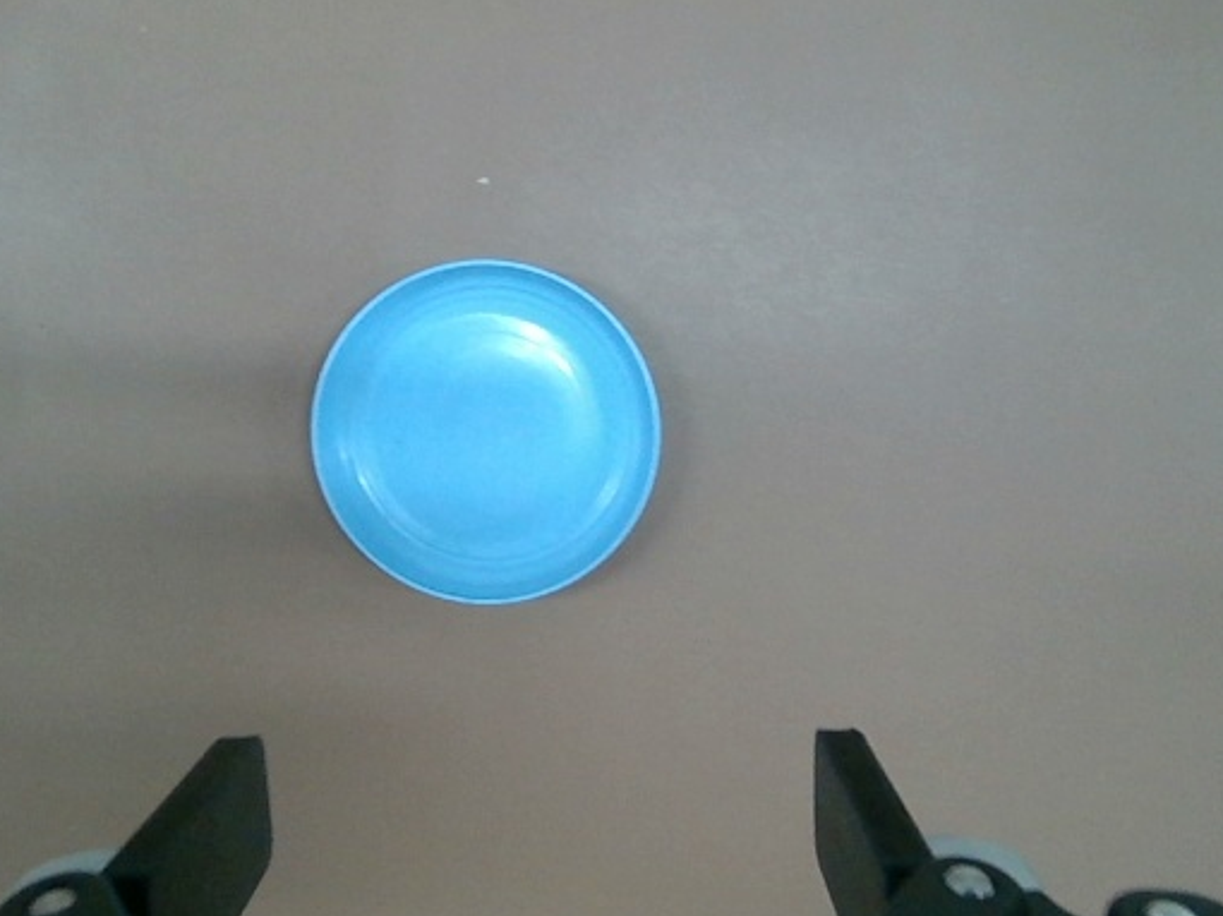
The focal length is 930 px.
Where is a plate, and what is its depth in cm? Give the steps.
Position in the image: (488, 408)
Endpoints: (312, 431), (660, 431)
Size in the image = 660 − 312 = 348 px
Physical size ≈ 19.7 cm
Depth = focal length × physical size ÷ size in the image = 930 × 19.7 ÷ 348 = 52.6 cm
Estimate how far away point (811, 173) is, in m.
0.536
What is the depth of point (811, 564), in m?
0.560
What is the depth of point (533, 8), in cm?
52.2
